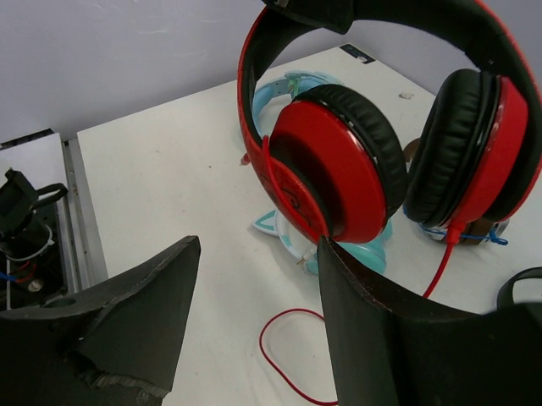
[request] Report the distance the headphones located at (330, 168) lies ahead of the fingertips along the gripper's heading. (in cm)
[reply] 3.4 centimeters.
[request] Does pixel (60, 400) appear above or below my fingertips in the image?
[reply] Below.
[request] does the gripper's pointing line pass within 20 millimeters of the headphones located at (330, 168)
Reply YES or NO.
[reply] NO.
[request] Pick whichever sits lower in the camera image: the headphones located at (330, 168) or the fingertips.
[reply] The fingertips.
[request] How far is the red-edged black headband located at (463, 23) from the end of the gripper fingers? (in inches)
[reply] 7.6 inches.
